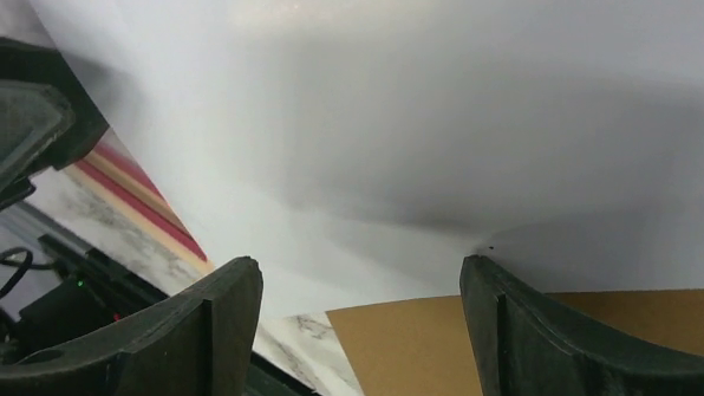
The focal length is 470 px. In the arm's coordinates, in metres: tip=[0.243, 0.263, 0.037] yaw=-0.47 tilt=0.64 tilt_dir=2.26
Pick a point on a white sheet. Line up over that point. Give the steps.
White sheet: pixel (360, 103)
Spot straight below the gripper: (399, 231)
Gap right in the image ≈ -0.015 m
Gap up in the image ≈ 0.045 m
Image right, in the arm's axes = (cos(yaw), sin(yaw)) = (cos(-0.47), sin(-0.47)) = (0.892, -0.453)
Image up, in the arm's axes = (-sin(yaw), cos(yaw)) = (0.453, 0.892)
Move = gap right × image right + gap up × image up = -0.015 × (0.892, -0.453) + 0.045 × (0.453, 0.892) = (0.007, 0.047) m
Goal = tip + move = (0.243, 0.263) + (0.007, 0.047) = (0.250, 0.310) m
Length of the move = √(0.007² + 0.047²) = 0.048 m
Lined up already (within 0.02 m)? 0.048 ≥ 0.02, so no
